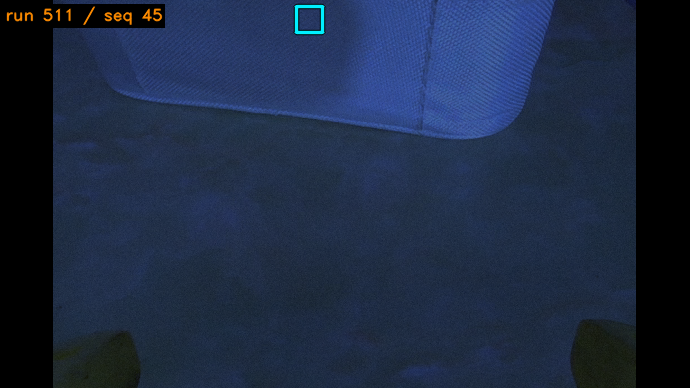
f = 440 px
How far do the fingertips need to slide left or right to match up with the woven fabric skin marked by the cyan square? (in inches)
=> left 0.7 inches
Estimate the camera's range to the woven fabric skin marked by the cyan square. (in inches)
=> about 7.2 inches
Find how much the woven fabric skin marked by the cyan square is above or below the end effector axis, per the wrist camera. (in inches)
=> up 2.2 inches
